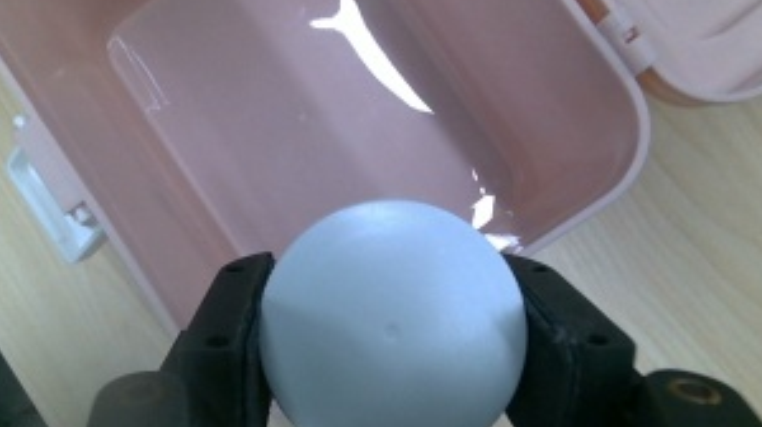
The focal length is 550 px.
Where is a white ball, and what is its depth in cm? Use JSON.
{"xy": [394, 321], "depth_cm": 8.3}
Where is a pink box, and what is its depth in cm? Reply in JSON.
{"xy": [252, 92], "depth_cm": 29.6}
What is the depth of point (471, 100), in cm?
28.6
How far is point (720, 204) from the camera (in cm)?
27.9
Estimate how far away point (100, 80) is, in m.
0.28
